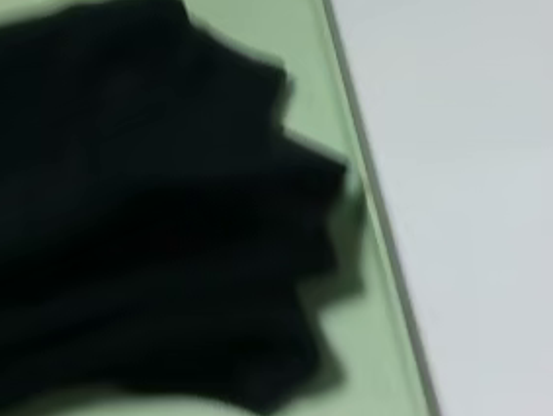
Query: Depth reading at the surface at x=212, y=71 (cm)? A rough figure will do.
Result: 56 centimetres.
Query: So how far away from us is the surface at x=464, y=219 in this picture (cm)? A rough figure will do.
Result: 51 centimetres.
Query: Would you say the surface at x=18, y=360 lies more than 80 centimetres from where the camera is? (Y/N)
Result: N.
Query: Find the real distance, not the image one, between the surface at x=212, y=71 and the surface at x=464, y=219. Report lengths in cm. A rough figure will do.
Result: 14 centimetres.
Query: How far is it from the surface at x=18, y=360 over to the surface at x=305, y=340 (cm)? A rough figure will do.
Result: 11 centimetres.
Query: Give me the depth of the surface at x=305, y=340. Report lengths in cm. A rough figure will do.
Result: 46 centimetres.
